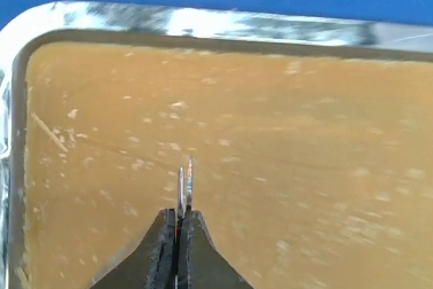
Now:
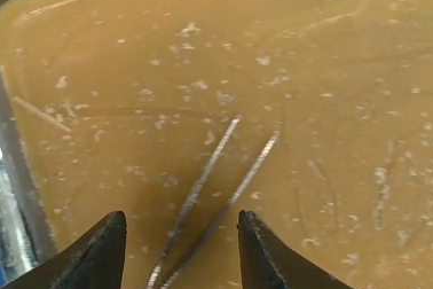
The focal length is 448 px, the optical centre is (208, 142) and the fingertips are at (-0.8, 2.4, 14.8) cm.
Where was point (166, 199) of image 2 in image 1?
[123, 224]
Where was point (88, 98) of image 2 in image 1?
[89, 131]
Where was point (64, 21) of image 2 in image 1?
[89, 70]
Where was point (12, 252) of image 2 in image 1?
out of view
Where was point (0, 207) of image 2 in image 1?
out of view
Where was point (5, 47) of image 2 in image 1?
[38, 74]
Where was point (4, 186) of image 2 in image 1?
[3, 178]
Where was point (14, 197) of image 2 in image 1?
[7, 189]
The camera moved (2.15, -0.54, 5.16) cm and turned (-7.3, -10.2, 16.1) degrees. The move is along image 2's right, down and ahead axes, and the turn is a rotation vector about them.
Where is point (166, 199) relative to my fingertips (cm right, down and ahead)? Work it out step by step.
Same point in image 1: (123, 224)
Lens distortion: small
Corrected for the turn = (123, 224) rotated by (7.3, 10.2, -16.1) degrees = (221, 175)
Shift in x = 221 - 166 = 55 px
Pixels from centre = 221 - 208 = 13 px
Depth = (focal length * move right - pixels from centre * move ahead) / shift = (448 * 2.15 - 13 * 5.16) / 55 = (963.2 - 67.08) / 55 = 896.12 / 55 = 16.3 cm
Right of the camera = (x - centre x) * depth / focal length = (166 - 208) * 16.3 / 448 = -1.5 cm
Down from the camera = (y - centre y) * depth / focal length = (199 - 142) * 16.3 / 448 = 2.1 cm
Offset = (right, down, depth) - fingertips = (-1.5, 2.1, 16.3) - (-0.8, 2.4, 14.8) = (-0.7, -0.3, 1.5) cm
Between the fingers? maybe
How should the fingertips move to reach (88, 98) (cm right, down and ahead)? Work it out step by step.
Same point in image 1: (89, 131)
Lens distortion: small
Corrected for the turn = (89, 131) rotated by (7.3, 10.2, -16.1) degrees = (164, 97)
Shift in x = 164 - 88 = 76 px
Pixels from centre = 164 - 208 = -44 px
Depth = (focal length * move right - pixels from centre * move ahead) / shift = (448 * 2.15 - (-44) * 5.16) / 76 = (963.2 - (-227.04)) / 76 = 1190.24 / 76 = 15.7 cm
Right of the camera = (x - centre x) * depth / focal length = (88 - 208) * 15.7 / 448 = -4.2 cm
Down from the camera = (y - centre y) * depth / focal length = (98 - 142) * 15.7 / 448 = -1.5 cm
Offset = (right, down, depth) - fingertips = (-4.2, -1.5, 15.7) - (-0.8, 2.4, 14.8) = (-3.4, -3.9, 0.9) cm
Between the fingers? no
